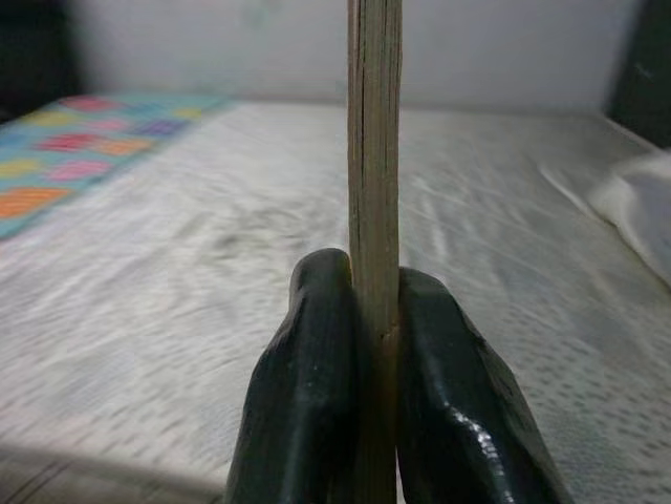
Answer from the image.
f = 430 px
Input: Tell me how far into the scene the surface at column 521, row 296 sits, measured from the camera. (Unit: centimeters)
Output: About 54.2 centimeters
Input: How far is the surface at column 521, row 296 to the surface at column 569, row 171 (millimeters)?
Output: About 537 millimeters
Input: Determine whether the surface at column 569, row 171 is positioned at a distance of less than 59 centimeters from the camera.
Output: No
